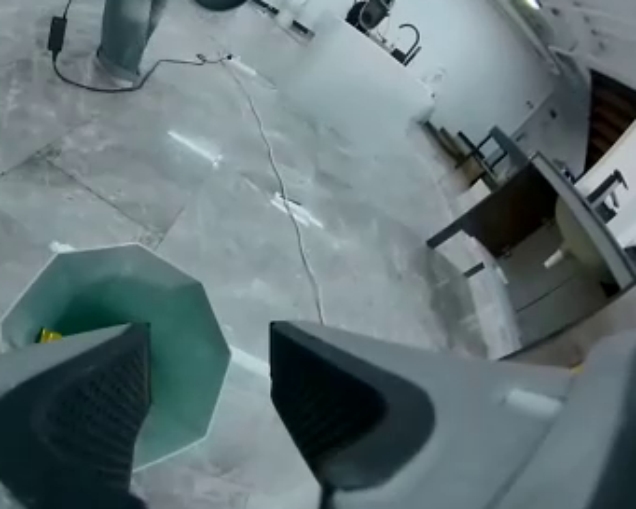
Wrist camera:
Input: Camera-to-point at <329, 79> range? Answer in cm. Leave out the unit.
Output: 150.6
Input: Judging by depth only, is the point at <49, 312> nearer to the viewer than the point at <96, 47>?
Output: yes
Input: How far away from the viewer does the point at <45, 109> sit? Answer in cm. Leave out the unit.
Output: 46.4
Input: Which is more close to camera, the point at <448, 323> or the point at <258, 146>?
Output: point at <258, 146>
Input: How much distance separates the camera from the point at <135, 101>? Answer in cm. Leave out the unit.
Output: 72.5
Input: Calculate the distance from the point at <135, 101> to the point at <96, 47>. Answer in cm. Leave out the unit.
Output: 41.6
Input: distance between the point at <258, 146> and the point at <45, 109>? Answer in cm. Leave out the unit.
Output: 80.5
